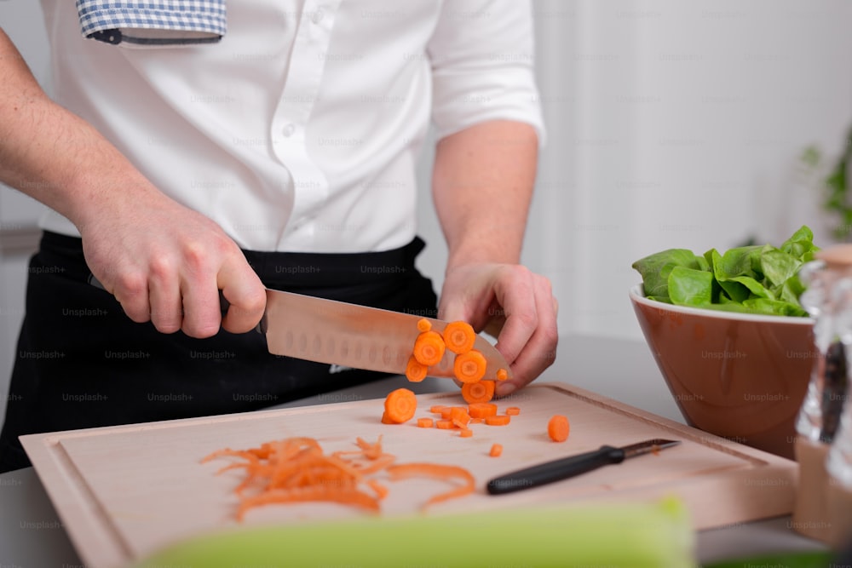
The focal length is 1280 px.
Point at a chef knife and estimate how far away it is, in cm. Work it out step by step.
Position in the image: (351, 333)
Edge pixels: (89, 282), (508, 367)
Size in the image = sqrt((508 - 89)^2 + (367 - 282)^2) = 428 px
True size: about 30.7 cm
Distance from the camera = focal length * true size / size in the image = 1280 * 30.7 / 428 = 91.8 cm
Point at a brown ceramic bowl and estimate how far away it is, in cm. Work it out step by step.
Position in the image: (732, 370)
Edge pixels: (630, 296), (798, 409)
Size in the image = sqrt((798 - 630)^2 + (409 - 296)^2) = 202 px
True size: about 12.5 cm
Distance from the camera = focal length * true size / size in the image = 1280 * 12.5 / 202 = 79.2 cm
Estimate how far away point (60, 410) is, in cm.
101.7
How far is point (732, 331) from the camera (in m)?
0.766
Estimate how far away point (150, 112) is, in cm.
103.2
